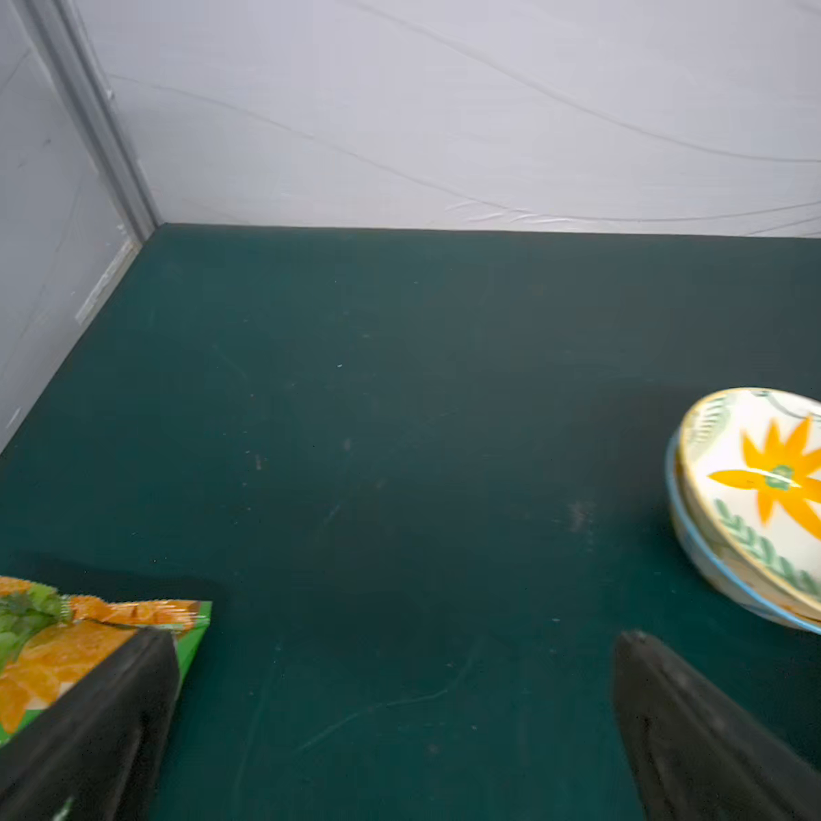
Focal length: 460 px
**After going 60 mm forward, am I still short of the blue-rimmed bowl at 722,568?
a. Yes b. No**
a

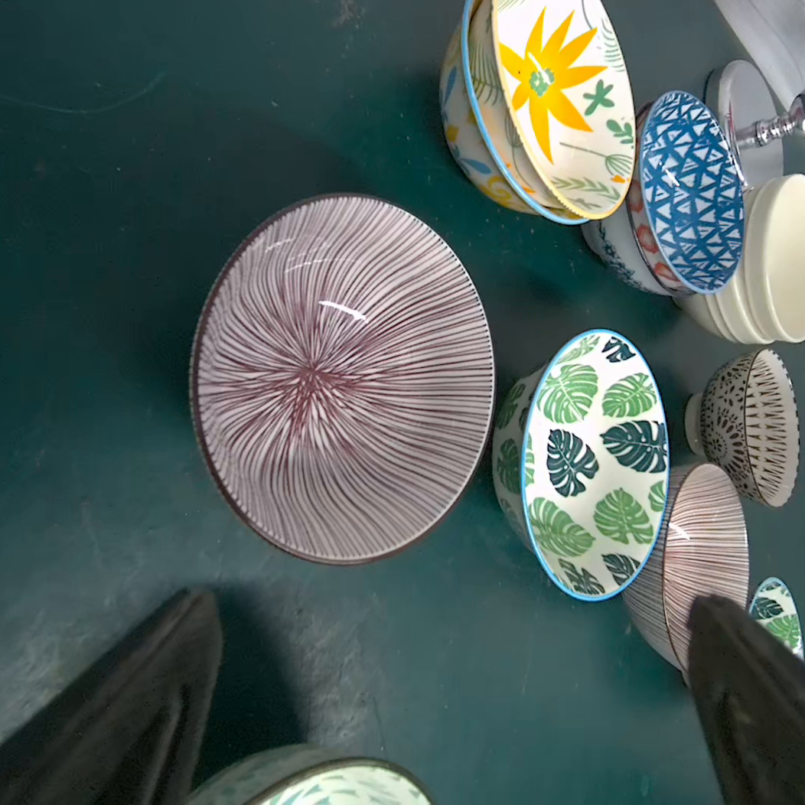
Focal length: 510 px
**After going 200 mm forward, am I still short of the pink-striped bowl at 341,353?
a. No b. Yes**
a

